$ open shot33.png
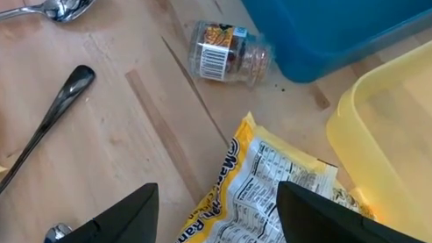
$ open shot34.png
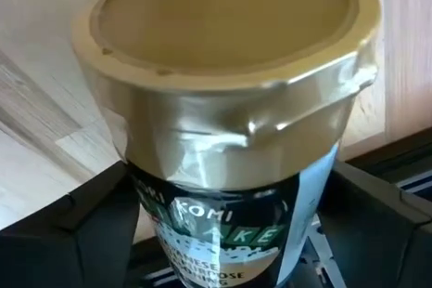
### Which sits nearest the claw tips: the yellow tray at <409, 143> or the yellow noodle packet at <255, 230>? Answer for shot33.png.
yellow noodle packet

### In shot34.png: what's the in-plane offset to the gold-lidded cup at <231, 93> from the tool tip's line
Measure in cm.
0.6 to the left and 4.3 up

